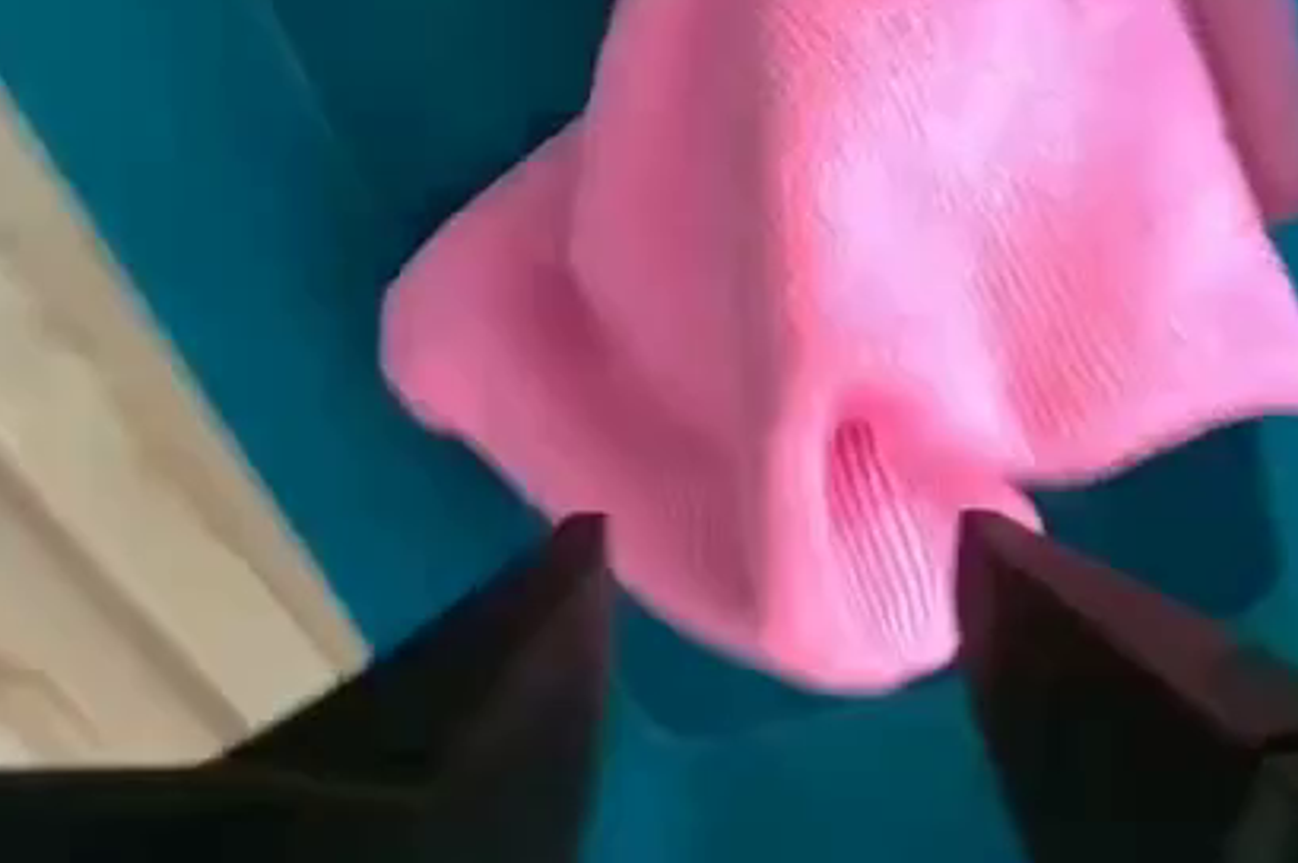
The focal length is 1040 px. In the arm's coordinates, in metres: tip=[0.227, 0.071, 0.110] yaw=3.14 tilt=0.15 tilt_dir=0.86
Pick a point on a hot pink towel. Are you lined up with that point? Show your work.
Hot pink towel: at (899, 220)
Going straight down, the gripper lands at: (797, 414)
Error right in the picture: about 0.012 m
Error up in the picture: about 0.024 m
Picture right, in the arm's axes = (cos(yaw), sin(yaw)) = (cos(3.14), sin(3.14)) = (-1.000, 0.002)
Picture up, in the arm's axes = (-sin(yaw), cos(yaw)) = (-0.002, -1.000)
Move = error right * picture right + error up * picture up = 0.012 * (-1.000, 0.002) + 0.024 * (-0.002, -1.000) = (-0.012, -0.024) m
New position = tip + move = (0.227, 0.071) + (-0.012, -0.024) = (0.215, 0.047) m
Length of the move = sqrt((-0.012)^2 + (-0.024)^2) = 0.027 m
Lined up (within 0.02 m)? 0.027 >= 0.02, so no
